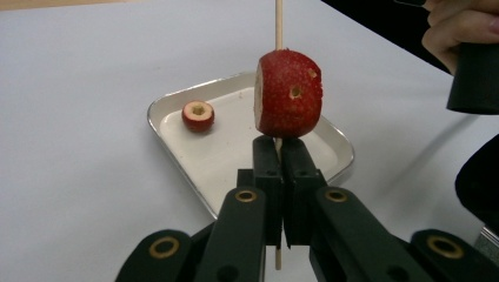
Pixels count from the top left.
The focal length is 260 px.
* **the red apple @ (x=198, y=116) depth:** 22.2 cm
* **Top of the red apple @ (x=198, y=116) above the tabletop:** 2.1 cm
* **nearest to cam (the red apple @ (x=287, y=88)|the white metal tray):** the red apple
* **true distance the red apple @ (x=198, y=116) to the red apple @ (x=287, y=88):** 13.1 cm
